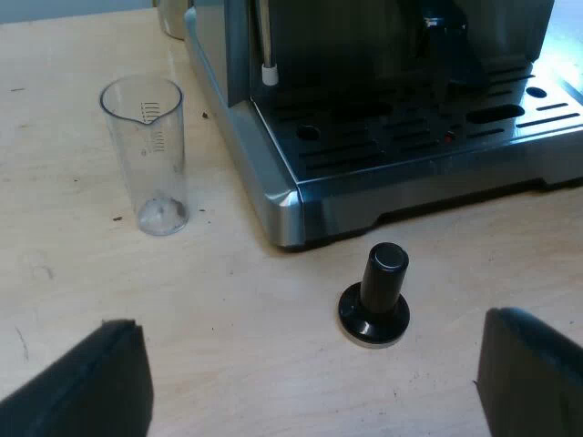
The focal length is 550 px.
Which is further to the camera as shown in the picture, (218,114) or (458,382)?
(218,114)

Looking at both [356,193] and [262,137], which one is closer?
[356,193]

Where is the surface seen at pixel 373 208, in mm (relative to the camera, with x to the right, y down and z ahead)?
(56, -18, 416)

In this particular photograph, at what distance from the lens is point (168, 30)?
0.630m

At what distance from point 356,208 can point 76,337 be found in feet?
0.696

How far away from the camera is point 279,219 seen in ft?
1.296

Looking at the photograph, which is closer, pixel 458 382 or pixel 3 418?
pixel 3 418

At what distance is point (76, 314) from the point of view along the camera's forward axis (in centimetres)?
37.6

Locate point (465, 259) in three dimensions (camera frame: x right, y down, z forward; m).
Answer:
(0.129, 0.021, 0.430)

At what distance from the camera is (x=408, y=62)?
1.598 ft

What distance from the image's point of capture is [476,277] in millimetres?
419

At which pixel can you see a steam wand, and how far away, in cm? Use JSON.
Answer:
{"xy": [267, 45], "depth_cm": 41.7}

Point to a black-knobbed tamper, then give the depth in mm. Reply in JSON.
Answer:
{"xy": [375, 296], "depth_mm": 352}

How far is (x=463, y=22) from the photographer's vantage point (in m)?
0.276

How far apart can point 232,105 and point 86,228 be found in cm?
15.5

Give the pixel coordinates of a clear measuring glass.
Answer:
(150, 155)

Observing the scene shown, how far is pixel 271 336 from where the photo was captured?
373 millimetres

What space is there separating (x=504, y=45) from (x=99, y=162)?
382 millimetres

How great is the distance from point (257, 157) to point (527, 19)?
11.39 inches

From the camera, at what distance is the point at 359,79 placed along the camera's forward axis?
0.483 m
